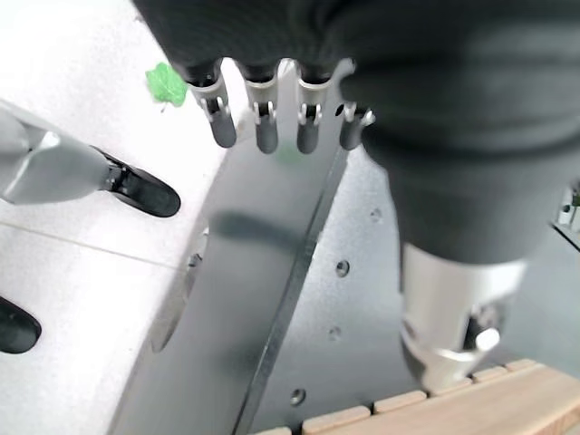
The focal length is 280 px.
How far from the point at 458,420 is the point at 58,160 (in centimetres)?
41.0

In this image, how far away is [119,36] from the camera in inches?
20.46

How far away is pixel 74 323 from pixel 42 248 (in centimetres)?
14.5

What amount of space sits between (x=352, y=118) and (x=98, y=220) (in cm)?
54.7

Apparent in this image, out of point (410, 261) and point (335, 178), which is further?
point (335, 178)

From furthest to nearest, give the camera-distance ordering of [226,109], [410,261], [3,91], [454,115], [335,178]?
[3,91], [335,178], [226,109], [410,261], [454,115]

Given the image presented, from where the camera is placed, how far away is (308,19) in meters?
0.06

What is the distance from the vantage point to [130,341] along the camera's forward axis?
0.56 m

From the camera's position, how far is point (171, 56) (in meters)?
0.09

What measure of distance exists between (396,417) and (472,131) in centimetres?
21.6

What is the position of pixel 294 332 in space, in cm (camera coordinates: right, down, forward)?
(-0.1, 6.2, 17.7)

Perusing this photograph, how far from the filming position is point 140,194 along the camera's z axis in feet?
1.67

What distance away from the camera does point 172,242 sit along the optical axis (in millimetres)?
581

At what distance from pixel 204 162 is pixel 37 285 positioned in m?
0.36

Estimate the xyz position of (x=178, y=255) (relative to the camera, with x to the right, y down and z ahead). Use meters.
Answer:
(-0.241, 0.045, 0.586)

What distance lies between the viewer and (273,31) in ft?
0.22

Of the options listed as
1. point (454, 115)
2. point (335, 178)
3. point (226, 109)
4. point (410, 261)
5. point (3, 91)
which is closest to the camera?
point (454, 115)

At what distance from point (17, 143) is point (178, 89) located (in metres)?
0.39

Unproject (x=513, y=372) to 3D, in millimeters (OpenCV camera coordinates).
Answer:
(222, 142, 291)

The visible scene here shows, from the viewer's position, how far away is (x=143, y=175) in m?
0.52

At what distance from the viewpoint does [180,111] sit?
0.57 metres

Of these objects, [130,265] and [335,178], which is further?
[130,265]

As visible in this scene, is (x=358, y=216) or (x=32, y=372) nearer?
(x=358, y=216)
